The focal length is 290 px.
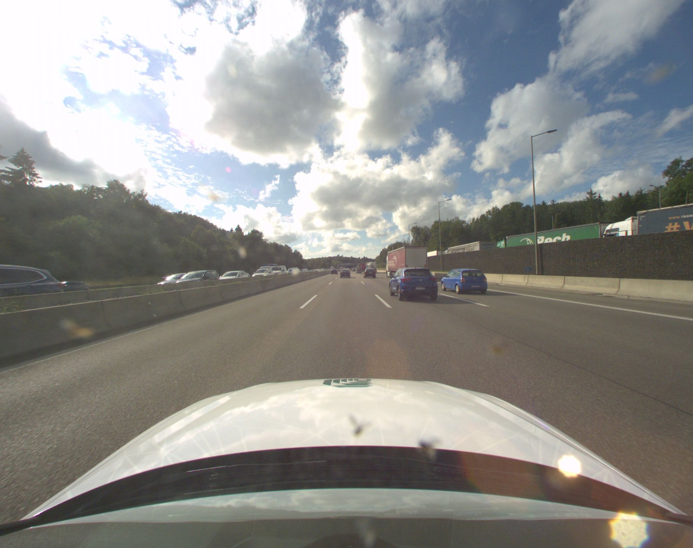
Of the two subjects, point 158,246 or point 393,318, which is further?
point 158,246

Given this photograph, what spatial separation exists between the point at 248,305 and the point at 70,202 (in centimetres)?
7390

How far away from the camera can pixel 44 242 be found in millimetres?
45157

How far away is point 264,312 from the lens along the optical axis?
1058 cm

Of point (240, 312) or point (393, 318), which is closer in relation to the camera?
point (393, 318)

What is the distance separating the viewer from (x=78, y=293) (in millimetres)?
8265

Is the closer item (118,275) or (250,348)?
(250,348)

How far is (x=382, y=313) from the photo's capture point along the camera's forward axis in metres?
9.99

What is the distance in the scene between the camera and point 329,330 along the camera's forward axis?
7327mm

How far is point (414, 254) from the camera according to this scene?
1277 inches

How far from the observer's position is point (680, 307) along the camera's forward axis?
1008 centimetres

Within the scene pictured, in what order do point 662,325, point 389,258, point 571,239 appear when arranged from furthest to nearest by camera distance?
point 389,258 > point 571,239 > point 662,325

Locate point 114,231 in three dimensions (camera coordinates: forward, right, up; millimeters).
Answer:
(62956, -50350, 9032)

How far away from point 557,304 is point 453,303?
12.3ft

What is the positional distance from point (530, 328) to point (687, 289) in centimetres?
958

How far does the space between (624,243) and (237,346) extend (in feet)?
76.0

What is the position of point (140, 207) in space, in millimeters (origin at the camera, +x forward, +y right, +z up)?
(71281, -50585, 16032)

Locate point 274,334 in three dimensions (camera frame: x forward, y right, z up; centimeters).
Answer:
(705, -174, -141)

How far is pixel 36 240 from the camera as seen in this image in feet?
147

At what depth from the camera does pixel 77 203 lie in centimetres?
6159

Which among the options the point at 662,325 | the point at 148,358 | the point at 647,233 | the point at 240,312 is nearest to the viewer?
the point at 148,358

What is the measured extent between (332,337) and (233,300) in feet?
32.9

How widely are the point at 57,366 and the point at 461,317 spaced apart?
9.17 metres
